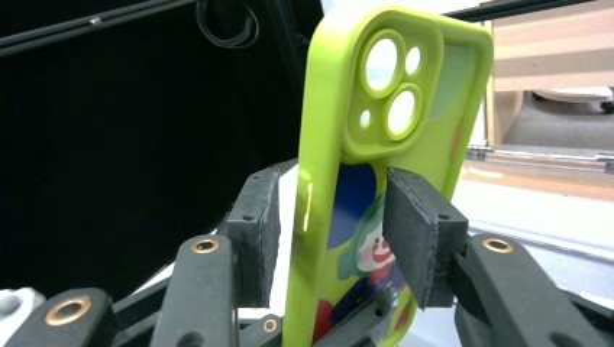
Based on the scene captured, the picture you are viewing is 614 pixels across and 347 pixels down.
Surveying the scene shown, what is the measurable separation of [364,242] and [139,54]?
1.27m

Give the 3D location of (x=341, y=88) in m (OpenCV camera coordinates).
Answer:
(0.009, -0.021, 0.077)

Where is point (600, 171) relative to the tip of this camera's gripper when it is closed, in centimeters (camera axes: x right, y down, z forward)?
(22.1, -1.0, 13.1)

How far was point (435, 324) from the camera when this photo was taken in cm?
27.1

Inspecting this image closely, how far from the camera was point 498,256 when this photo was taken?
0.193ft

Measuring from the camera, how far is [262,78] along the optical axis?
1508 millimetres

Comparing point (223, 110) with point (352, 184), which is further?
point (223, 110)

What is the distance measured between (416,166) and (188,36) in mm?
1352

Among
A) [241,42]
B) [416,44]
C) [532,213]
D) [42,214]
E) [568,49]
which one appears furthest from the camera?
[241,42]

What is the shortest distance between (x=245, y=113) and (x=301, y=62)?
360mm

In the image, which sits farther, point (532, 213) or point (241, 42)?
point (241, 42)

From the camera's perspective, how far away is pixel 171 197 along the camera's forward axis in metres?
1.31

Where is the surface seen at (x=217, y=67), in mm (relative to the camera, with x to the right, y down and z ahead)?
(-384, -468, 1370)

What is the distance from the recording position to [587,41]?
1.03 meters

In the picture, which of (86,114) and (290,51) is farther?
(290,51)

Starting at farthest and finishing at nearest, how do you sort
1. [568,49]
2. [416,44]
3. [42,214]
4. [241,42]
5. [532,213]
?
1. [241,42]
2. [568,49]
3. [42,214]
4. [532,213]
5. [416,44]

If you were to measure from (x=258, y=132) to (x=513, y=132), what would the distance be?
4.192 feet

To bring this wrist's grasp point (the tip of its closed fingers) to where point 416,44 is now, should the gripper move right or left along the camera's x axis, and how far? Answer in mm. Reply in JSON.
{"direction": "right", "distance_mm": 25}

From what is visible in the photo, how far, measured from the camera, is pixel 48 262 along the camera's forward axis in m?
1.02

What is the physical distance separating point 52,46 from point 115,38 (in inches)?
7.16

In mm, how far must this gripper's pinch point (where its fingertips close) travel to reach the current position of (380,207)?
18

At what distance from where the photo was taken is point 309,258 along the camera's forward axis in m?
0.10

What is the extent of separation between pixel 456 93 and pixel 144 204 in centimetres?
131.3

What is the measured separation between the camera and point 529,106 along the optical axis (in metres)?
1.72

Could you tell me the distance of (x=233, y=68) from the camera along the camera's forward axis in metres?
1.42

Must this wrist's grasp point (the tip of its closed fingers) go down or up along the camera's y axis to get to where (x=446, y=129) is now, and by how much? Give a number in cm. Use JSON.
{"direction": "up", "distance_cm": 2.5}

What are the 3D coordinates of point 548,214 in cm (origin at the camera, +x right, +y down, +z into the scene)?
(26.0, 4.4, 33.4)
